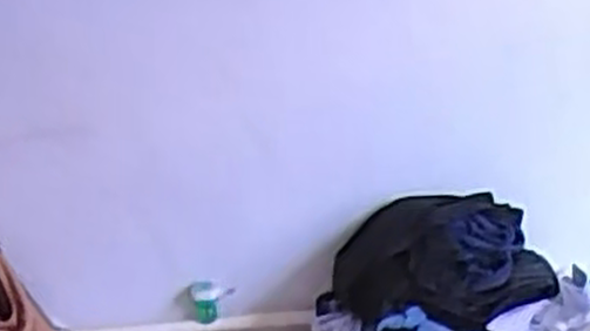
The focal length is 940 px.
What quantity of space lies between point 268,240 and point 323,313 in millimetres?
292

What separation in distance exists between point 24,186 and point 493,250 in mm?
880

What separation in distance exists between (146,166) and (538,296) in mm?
743

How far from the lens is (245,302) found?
1.739m

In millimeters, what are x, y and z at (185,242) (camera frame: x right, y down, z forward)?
(-213, 151, 1821)

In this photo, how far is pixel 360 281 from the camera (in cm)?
158.5

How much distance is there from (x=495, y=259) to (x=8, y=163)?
0.911 metres

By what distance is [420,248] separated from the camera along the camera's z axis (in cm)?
154.0

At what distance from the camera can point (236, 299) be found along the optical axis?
1.731 metres

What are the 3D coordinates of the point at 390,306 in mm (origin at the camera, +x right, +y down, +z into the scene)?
(160, 238, 1556)

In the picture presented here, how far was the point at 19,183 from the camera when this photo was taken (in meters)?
1.781

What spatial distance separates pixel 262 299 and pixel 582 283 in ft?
1.892

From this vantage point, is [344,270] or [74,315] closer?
[344,270]

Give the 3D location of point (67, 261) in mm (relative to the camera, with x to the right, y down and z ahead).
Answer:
(-448, 190, 1835)

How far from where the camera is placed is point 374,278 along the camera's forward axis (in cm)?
157.3

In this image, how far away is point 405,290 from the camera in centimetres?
154.7

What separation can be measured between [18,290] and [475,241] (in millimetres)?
804

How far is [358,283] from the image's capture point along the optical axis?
1.589 m

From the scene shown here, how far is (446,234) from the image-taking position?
1.535 metres
